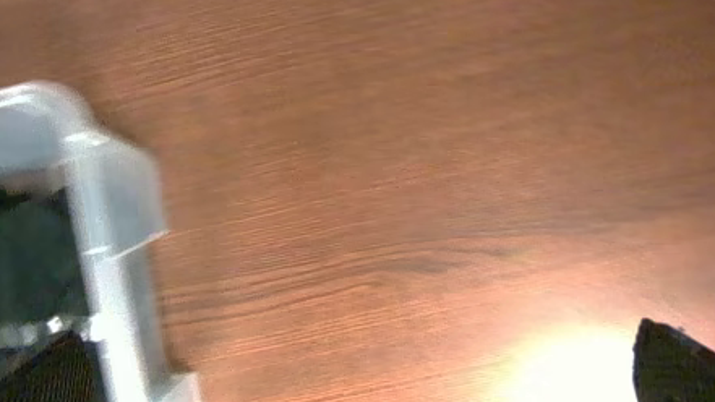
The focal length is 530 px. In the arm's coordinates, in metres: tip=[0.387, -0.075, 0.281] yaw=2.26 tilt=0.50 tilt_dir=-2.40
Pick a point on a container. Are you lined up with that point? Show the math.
Container: pixel (17, 130)
Where the gripper would land: (350, 245)
Offset right in the picture: about -0.191 m
Offset up in the picture: about 0.069 m
Picture right, in the arm's axes = (cos(yaw), sin(yaw)) = (cos(2.26), sin(2.26)) = (-0.636, 0.772)
Picture up, in the arm's axes = (-sin(yaw), cos(yaw)) = (-0.772, -0.636)
Move = offset right * picture right + offset up * picture up = -0.191 * (-0.636, 0.772) + 0.069 * (-0.772, -0.636) = (0.068, -0.191) m
New position = tip + move = (0.387, -0.075) + (0.068, -0.191) = (0.455, -0.266) m
Length of the move = sqrt(0.068^2 + (-0.191)^2) = 0.203 m
Lined up (within 0.02 m)? 0.203 >= 0.02, so no
